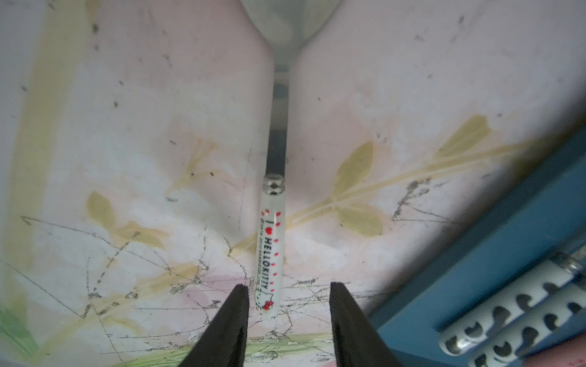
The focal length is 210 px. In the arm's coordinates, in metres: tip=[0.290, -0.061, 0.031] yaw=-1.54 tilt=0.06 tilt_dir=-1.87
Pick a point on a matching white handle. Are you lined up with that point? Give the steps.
Matching white handle: at (271, 222)
Going straight down, the gripper lands at: (288, 260)
Gap right in the picture ≈ -0.007 m
Gap up in the picture ≈ 0.035 m
Picture right, in the arm's axes = (cos(yaw), sin(yaw)) = (cos(-1.54), sin(-1.54)) = (0.031, -1.000)
Picture up, in the arm's axes = (-sin(yaw), cos(yaw)) = (1.000, 0.031)
Move = gap right * picture right + gap up * picture up = -0.007 * (0.031, -1.000) + 0.035 * (1.000, 0.031) = (0.035, 0.008) m
New position = tip + move = (0.290, -0.061) + (0.035, 0.008) = (0.325, -0.053) m
Distance to move = sqrt(0.035^2 + 0.008^2) = 0.036 m
Lined up (within 0.02 m)? 0.036 >= 0.02, so no
